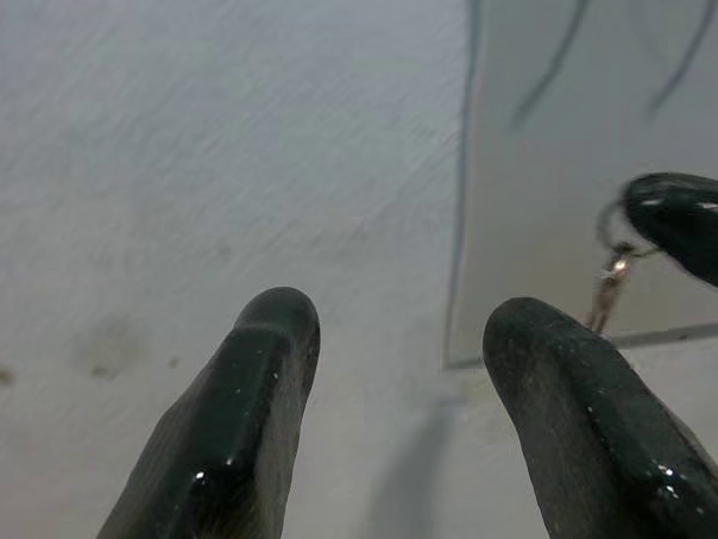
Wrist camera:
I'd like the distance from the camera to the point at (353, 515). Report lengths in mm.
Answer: 243 mm.
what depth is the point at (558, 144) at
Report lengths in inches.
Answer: 7.5 in.
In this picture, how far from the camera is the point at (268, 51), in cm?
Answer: 15.8 cm.
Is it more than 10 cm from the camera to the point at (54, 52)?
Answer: Yep.
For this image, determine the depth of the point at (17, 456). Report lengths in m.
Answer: 0.189 m.
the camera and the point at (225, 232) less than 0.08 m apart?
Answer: Nope.
